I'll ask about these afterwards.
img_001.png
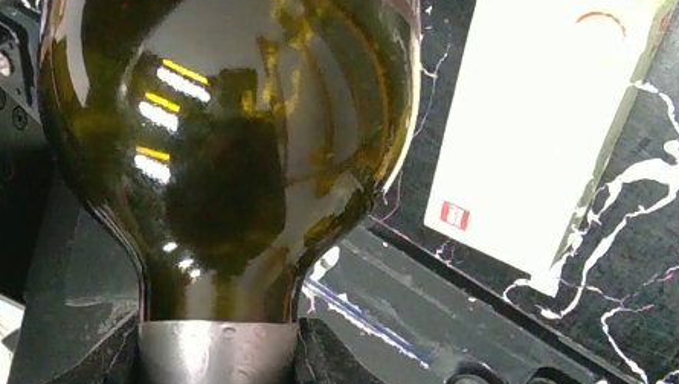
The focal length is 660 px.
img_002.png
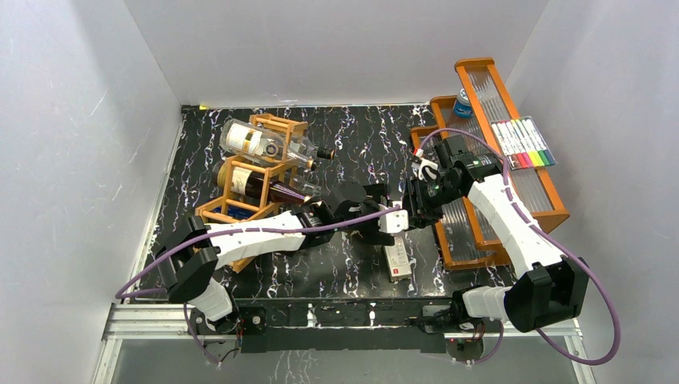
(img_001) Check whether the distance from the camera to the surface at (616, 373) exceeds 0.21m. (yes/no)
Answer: yes
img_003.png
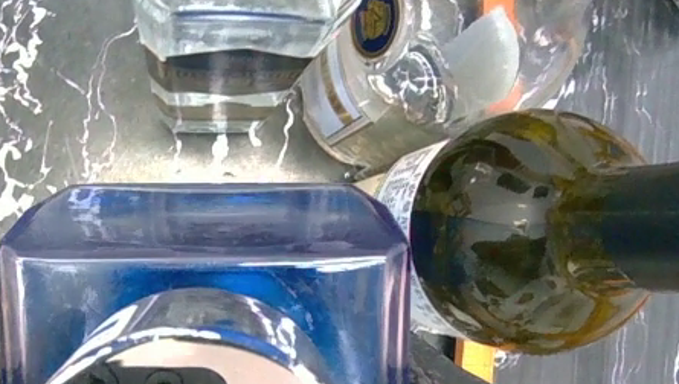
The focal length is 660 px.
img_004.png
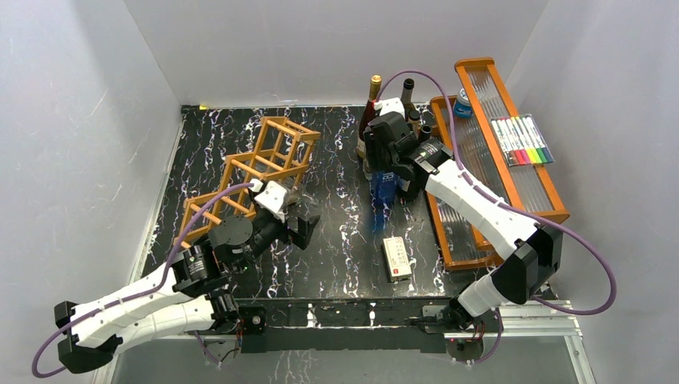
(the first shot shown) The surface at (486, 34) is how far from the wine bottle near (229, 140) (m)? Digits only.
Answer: 0.161
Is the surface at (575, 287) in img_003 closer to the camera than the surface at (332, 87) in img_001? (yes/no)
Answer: no
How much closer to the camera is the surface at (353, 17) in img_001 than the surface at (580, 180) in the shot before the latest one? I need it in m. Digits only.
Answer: 0.068
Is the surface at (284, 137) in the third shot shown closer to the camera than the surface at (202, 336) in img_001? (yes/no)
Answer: no
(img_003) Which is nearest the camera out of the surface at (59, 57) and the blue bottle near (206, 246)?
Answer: blue bottle near (206, 246)
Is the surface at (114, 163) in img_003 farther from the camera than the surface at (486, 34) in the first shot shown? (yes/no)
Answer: yes
